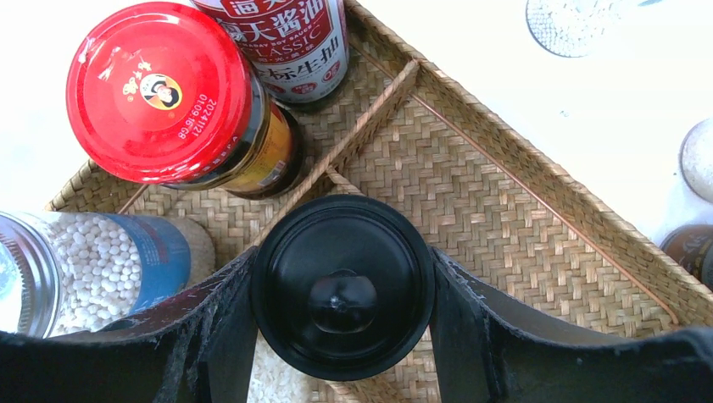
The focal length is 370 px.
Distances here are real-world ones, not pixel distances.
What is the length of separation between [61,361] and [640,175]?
1.055 ft

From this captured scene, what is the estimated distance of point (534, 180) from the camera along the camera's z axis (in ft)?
0.772

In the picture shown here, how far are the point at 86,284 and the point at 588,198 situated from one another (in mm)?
240

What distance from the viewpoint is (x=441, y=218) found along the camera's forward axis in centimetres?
25.9

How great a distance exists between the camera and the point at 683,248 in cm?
23.4

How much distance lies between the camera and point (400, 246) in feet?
0.397

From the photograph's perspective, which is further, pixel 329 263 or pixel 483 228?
pixel 483 228

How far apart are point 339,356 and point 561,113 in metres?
0.238

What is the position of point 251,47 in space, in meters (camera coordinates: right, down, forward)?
(-0.044, -0.065, 0.155)

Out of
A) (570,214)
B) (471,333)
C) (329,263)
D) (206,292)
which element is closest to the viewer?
(471,333)

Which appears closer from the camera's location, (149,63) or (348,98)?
(149,63)

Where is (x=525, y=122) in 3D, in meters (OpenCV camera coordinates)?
(0.121, -0.057, 0.261)

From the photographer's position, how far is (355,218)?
12.4cm

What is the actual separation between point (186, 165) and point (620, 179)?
0.913 feet

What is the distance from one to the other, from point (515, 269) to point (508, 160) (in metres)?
0.077

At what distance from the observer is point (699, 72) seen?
0.259 m

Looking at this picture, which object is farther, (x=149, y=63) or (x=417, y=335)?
(x=149, y=63)

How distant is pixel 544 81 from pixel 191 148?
0.804 feet

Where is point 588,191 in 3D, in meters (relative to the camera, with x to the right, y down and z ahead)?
(0.126, -0.005, 0.197)

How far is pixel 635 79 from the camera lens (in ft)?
0.852

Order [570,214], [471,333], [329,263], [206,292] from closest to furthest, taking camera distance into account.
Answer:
[471,333] < [206,292] < [329,263] < [570,214]

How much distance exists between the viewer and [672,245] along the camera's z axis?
0.802 ft

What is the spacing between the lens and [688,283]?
19.2cm
